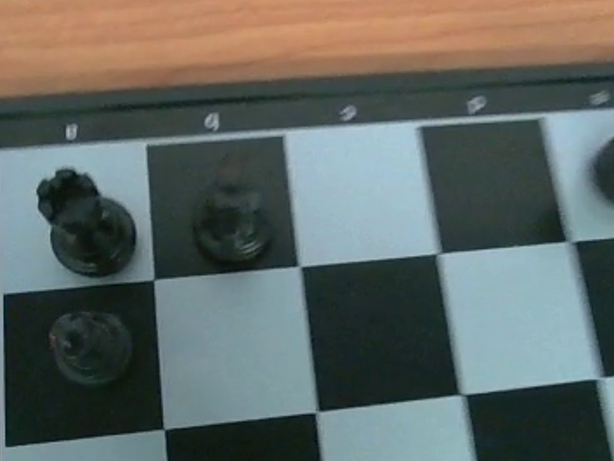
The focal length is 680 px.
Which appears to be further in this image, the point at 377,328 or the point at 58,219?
the point at 377,328

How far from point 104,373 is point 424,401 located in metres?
0.07

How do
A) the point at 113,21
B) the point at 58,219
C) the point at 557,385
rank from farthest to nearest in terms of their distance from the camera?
the point at 113,21 → the point at 557,385 → the point at 58,219

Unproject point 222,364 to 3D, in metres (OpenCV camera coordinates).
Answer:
(-0.018, 0.028, 0.141)

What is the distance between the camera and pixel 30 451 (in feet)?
0.43

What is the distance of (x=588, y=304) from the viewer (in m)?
0.15

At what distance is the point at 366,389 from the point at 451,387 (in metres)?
0.02

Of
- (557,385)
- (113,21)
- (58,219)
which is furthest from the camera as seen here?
(113,21)

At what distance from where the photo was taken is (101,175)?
0.15m

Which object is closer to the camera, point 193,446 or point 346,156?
point 193,446

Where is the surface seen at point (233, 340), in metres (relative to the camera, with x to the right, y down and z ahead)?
(-0.016, 0.023, 0.143)

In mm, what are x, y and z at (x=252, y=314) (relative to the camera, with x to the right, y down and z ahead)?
(-12, 18, 145)

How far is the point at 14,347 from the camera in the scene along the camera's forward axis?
5.44 inches

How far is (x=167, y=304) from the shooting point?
14.4 centimetres

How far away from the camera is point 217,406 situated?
0.14m

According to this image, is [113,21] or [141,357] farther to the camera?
[113,21]

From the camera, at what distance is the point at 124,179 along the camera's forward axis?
152 millimetres

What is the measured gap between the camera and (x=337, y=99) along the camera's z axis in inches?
6.40

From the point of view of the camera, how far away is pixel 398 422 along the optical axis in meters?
0.14

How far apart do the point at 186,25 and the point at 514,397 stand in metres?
0.12

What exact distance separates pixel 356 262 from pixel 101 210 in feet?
0.18

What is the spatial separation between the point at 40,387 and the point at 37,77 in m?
0.08

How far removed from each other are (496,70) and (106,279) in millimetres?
106
